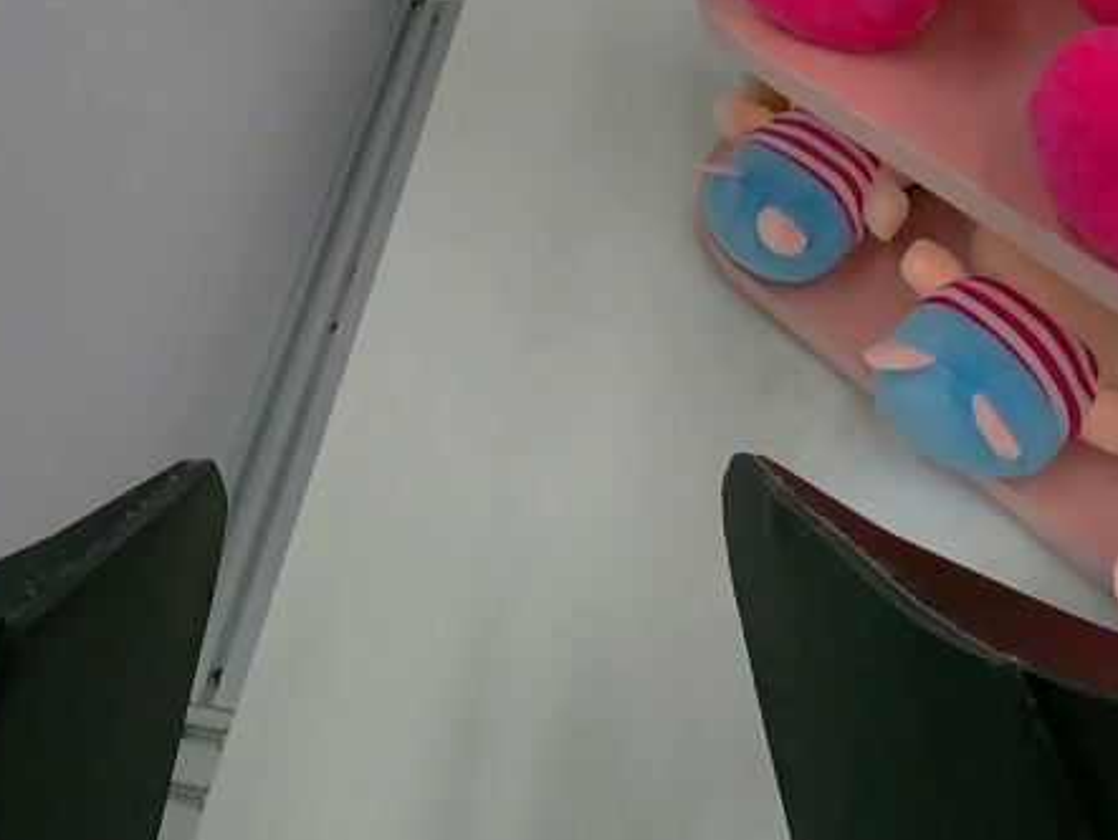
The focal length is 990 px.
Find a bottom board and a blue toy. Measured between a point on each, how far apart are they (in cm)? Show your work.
Bottom board: pixel (1088, 504), depth ≈ 45.9 cm
Blue toy: pixel (795, 196), depth ≈ 50.7 cm
Offset in the image plane ≈ 19.5 cm
Depth offset = 50.7 − 45.9 = 4.8 cm
Total distance = √(offset in the image plane² + depth offset²) = √(19.5² + 4.8²) = 20.1 cm
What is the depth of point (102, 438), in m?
0.521
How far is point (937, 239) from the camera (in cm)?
53.2
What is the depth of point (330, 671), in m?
0.512
